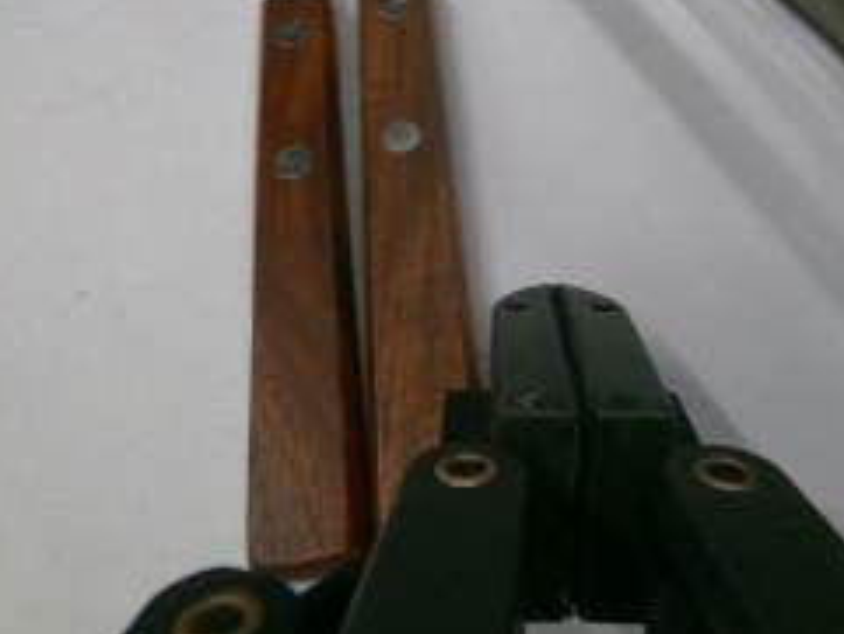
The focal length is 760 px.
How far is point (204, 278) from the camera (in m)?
0.125
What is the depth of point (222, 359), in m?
0.120
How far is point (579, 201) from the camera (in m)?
0.125
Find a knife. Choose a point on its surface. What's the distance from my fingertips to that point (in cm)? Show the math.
Where the fingertips would meet: pixel (535, 349), depth: about 11.2 cm
Knife: pixel (422, 345), depth: about 10.4 cm
Forward = object depth - fingertip depth = 10.4 - 11.2 = -0.8 cm
Right of the fingertips: about -1.6 cm
Down from the fingertips: about -0.1 cm
Straight-line distance = sqrt(forward^2 + right^2 + down^2) = sqrt((-0.8)^2 + (-1.6)^2 + (-0.1)^2) = 1.8 cm
